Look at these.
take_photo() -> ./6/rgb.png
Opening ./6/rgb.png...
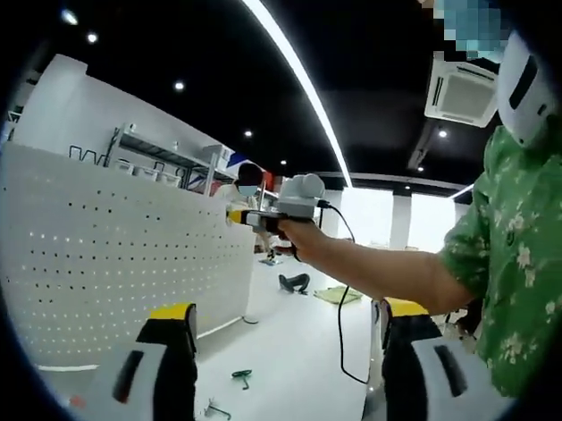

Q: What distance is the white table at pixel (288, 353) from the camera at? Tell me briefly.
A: The white table at pixel (288, 353) sits about 38.8 cm away.
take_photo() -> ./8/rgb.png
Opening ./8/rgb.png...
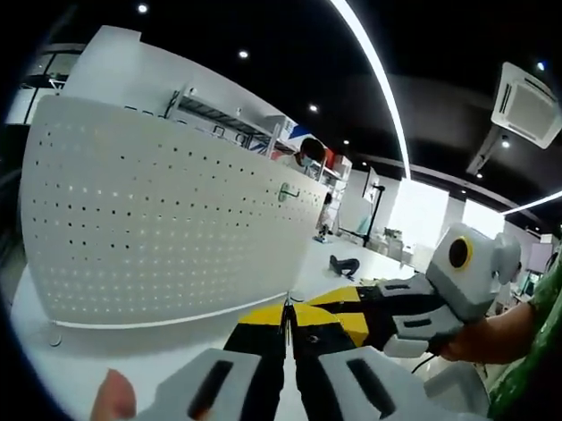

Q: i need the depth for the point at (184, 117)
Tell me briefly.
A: The point at (184, 117) sits about 211.5 cm away.
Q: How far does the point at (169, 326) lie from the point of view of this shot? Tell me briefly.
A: Its depth is about 28.1 cm.
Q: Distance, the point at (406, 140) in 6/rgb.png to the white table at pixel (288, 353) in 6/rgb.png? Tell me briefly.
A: Close to 386.1 cm.
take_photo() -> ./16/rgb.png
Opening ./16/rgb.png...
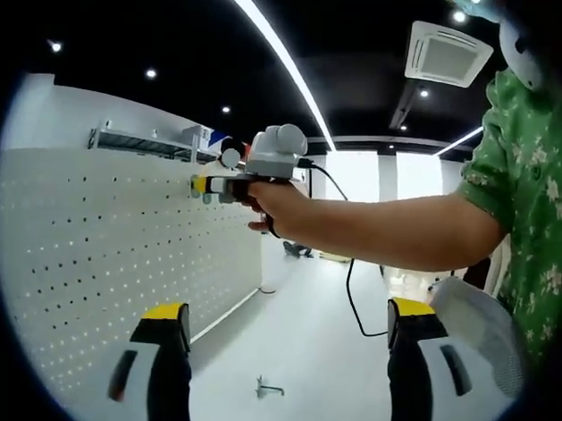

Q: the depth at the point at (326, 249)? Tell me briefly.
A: The camera is 21.3 cm from the point at (326, 249).
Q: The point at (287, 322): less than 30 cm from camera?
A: no
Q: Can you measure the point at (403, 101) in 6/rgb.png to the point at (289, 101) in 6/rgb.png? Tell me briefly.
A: Straight line: 173.2 cm.
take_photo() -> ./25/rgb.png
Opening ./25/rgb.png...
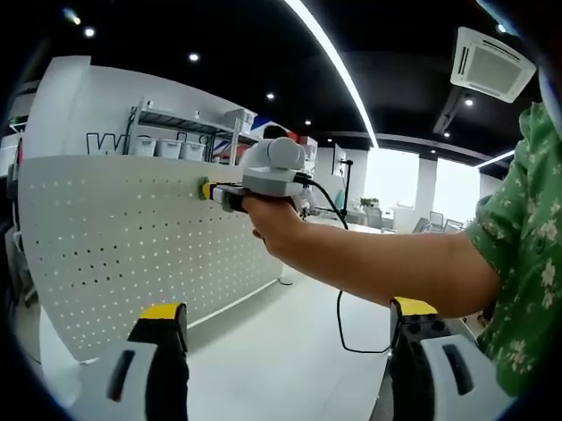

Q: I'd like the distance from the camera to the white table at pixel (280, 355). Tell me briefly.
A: The depth is 31.2 cm.
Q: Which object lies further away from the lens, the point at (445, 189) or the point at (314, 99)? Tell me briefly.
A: The point at (445, 189) is the more distant one.
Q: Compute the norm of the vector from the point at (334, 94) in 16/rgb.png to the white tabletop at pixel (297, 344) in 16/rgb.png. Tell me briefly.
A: Just about 364.3 cm.
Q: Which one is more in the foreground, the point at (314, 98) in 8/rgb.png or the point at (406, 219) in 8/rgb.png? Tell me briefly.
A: I'd say the point at (314, 98) in 8/rgb.png.
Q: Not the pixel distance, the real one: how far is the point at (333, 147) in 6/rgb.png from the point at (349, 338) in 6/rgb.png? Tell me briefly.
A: Around 311.9 cm.
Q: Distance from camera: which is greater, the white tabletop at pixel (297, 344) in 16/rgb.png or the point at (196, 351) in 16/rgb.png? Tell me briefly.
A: It would be the white tabletop at pixel (297, 344) in 16/rgb.png.
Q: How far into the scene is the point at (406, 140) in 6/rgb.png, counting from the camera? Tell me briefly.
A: Roughly 288.2 cm from the viewpoint.
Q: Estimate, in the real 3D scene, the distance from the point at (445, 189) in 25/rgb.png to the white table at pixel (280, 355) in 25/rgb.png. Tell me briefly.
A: Looks like 613.3 cm.
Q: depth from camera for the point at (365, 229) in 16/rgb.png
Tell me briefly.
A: That's 18.3 cm.
